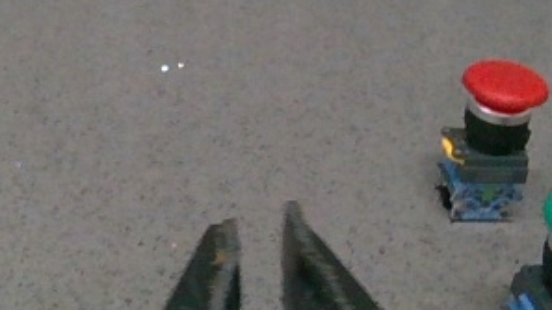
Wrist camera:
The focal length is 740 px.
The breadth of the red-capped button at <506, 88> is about 3.7cm.
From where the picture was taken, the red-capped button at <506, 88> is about 33.6cm away.
